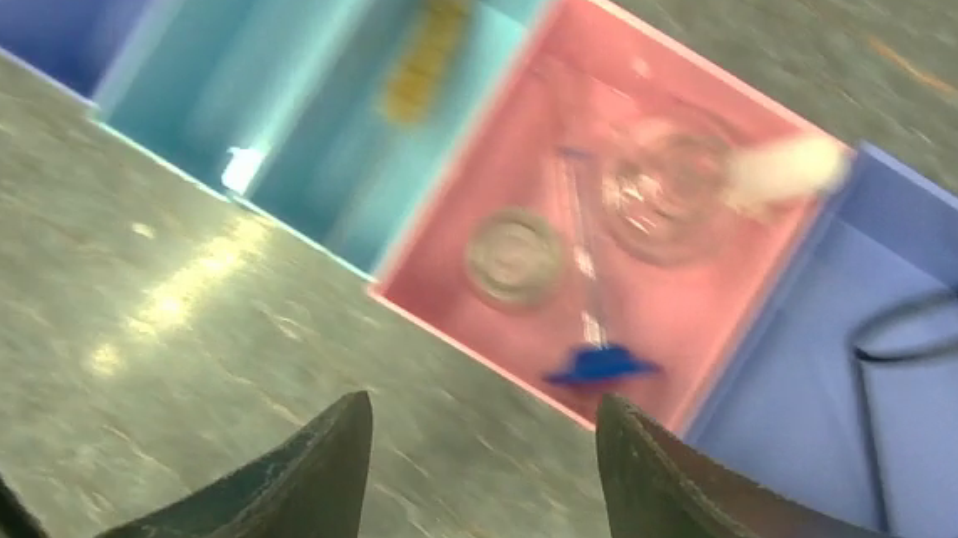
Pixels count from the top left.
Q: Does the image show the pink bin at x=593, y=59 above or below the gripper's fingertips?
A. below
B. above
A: B
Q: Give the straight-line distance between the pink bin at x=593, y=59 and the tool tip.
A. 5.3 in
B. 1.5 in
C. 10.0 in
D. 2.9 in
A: C
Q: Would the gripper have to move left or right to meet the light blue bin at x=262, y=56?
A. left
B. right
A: A
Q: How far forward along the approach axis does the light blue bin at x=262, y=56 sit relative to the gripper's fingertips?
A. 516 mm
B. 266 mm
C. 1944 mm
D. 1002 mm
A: B
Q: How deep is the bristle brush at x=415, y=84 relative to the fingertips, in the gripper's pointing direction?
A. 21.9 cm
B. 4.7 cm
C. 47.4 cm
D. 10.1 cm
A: A
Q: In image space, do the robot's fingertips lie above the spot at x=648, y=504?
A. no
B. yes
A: B
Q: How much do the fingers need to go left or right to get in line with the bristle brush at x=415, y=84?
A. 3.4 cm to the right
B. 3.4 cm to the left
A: B
